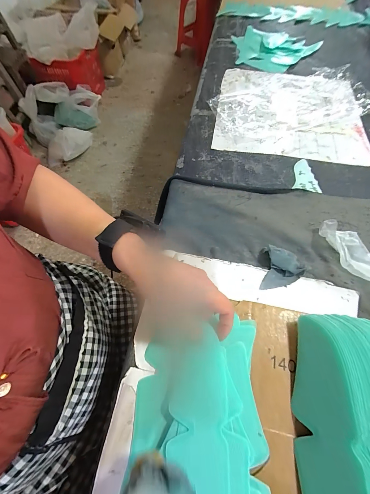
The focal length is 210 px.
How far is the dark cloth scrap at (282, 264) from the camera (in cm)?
32.3
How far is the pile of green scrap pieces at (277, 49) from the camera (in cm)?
62.8
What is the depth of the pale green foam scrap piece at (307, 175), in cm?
41.1
